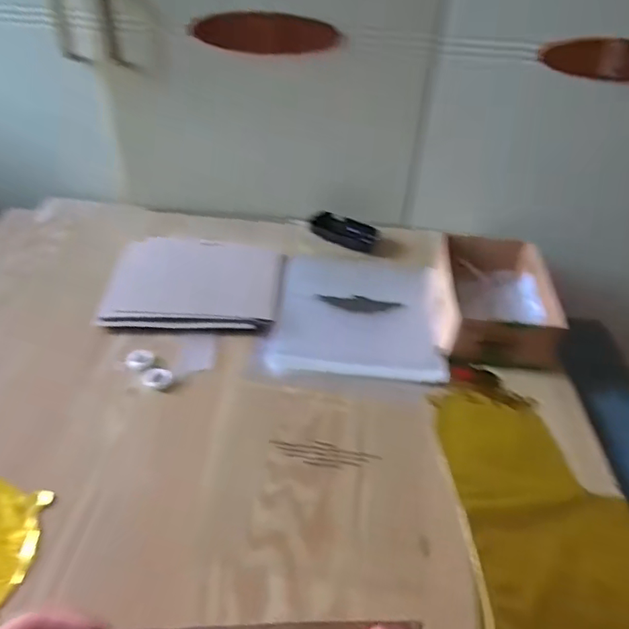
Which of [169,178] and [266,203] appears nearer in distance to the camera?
[169,178]

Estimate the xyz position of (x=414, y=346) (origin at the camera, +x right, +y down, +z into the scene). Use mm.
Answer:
(130, 41, 670)

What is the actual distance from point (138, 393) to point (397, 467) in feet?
0.94

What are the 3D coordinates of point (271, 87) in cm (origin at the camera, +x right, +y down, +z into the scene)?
(-7.7, -41.1, 93.6)

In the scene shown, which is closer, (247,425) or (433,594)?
(433,594)

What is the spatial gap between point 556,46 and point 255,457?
0.64 metres

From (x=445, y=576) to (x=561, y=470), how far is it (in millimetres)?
162

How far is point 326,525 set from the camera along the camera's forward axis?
1.506ft

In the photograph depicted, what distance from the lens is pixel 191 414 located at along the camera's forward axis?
542 millimetres

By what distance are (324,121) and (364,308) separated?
1.712 ft

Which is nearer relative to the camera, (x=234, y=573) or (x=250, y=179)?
(x=234, y=573)

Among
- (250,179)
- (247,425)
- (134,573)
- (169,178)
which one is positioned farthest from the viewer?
(250,179)

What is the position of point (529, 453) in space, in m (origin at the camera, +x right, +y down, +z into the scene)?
(0.213, 0.138, 0.513)

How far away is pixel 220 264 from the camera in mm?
824

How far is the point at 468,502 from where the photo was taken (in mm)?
481

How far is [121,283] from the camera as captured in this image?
2.248 feet

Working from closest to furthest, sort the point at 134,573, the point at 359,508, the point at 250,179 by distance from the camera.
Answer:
the point at 134,573 → the point at 359,508 → the point at 250,179

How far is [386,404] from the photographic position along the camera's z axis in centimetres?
56.7

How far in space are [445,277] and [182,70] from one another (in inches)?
20.91

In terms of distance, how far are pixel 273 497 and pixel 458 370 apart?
0.875 ft

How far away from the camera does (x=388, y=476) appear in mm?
495

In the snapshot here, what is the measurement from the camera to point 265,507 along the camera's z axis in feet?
1.53

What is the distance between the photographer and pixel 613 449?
558 millimetres
